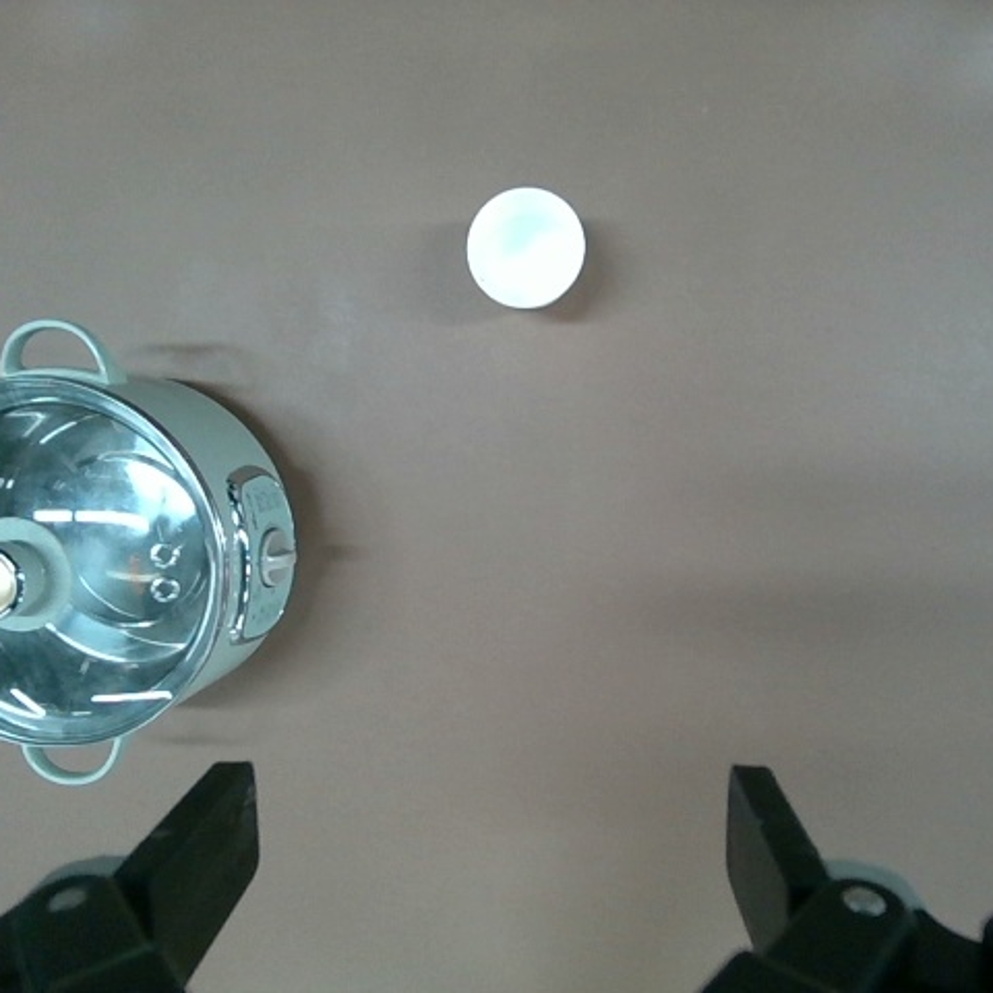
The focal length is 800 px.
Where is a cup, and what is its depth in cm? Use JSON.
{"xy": [526, 247], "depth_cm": 54.2}
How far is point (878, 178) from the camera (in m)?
0.585
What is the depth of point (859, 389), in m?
0.602
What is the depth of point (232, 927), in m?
0.678
